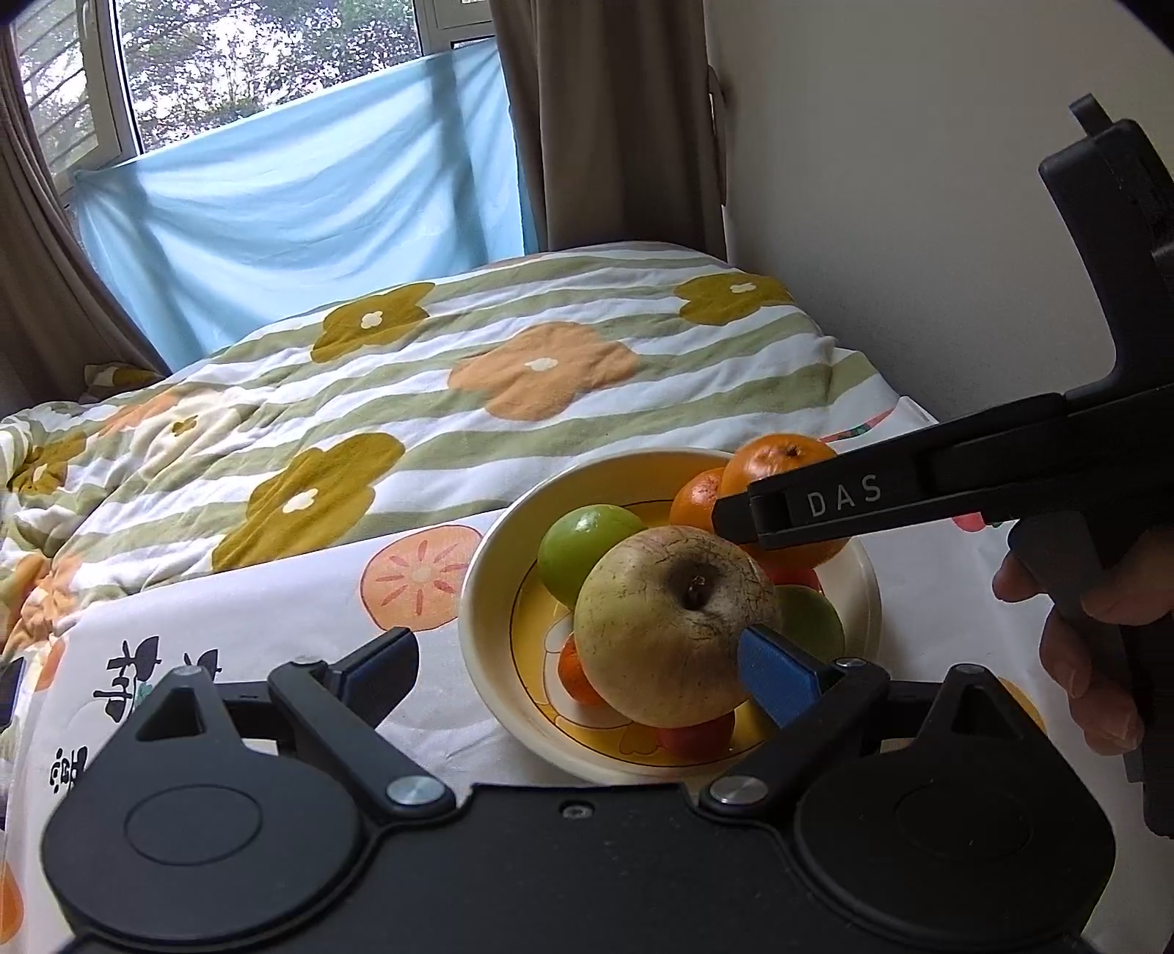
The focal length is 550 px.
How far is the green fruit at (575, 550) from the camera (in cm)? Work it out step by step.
Physical span ≈ 5.2 cm
Endpoints: (544, 585), (617, 506)
Span in the image = √((617 − 544)² + (585 − 506)²) = 108 px
Depth = focal length × physical span / span in the image = 550 × 5.2 / 108 = 26.5 cm
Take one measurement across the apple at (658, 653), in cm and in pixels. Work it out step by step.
Physical span ≈ 6.9 cm
Endpoints: (631, 718), (710, 534)
Span in the image = √((710 − 631)² + (718 − 534)²) = 200 px
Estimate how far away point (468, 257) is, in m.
1.436
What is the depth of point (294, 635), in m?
0.293
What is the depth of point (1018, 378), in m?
0.601
